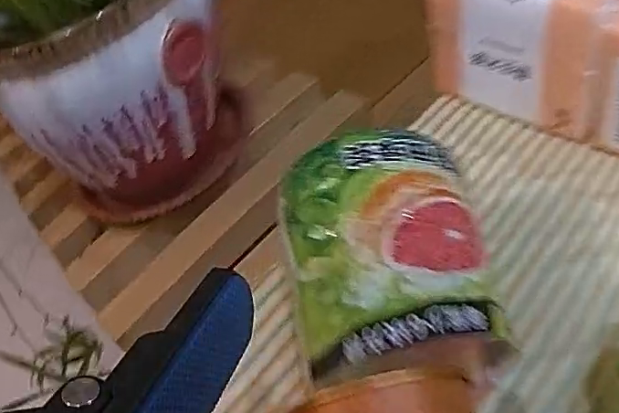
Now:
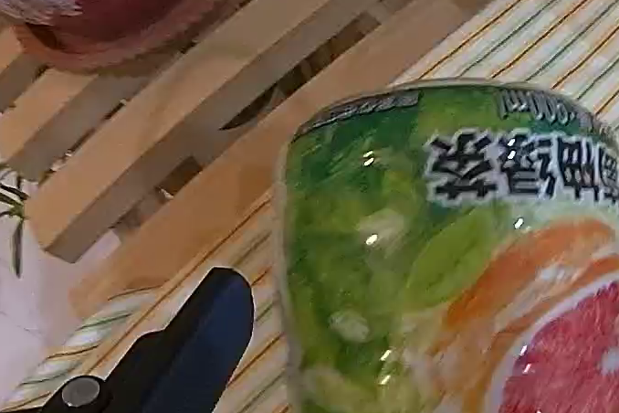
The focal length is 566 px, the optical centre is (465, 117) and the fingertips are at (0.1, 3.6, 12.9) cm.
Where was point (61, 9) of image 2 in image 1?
[125, 171]
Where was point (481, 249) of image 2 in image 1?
[372, 182]
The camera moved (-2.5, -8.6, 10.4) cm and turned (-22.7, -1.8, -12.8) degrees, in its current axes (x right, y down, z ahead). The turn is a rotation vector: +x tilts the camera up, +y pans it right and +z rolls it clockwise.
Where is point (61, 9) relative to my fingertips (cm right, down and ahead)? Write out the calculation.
In image 1: (125, 171)
Lens distortion: too large to triangulate
Estimated depth ~ 17.7 cm
Right of the camera ~ -15.8 cm
Down from the camera ~ -4.2 cm
From the fingertips = (right, down, depth) - fingertips = (-15.8, -4.2, 17.7) - (0.1, 3.6, 12.9) = (-15.9, -7.8, 4.8) cm
Would closing now pinch that exact spot? no
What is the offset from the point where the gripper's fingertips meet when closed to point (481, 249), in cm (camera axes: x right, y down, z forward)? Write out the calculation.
In image 1: (372, 182)
Lens distortion: small
With the camera's turn undone = (372, 182) rotated by (22.7, 1.8, 12.8) degrees = (400, -66)
Shift in y = -66 - 249 = -315 px
Pixels from centre = -66 - 117 = -183 px
Depth = (focal length * move down - pixels from centre * move ahead) / shift = (566 * (-8.6) - (-183) * 10.4) / (-315) = (-4867.6 - (-1903.2)) / (-315) = -2964.4 / (-315) = 9.4 cm
Right of the camera = (x - centre x) * depth / focal length = (481 - 465) * 9.4 / 566 = 0.3 cm
Down from the camera = (y - centre y) * depth / focal length = (249 - 117) * 9.4 / 566 = 2.2 cm
From the fingertips = (right, down, depth) - fingertips = (0.3, 2.2, 9.4) - (0.1, 3.6, 12.9) = (0.2, -1.4, -3.5) cm
Would closing now pinch that exact spot? no
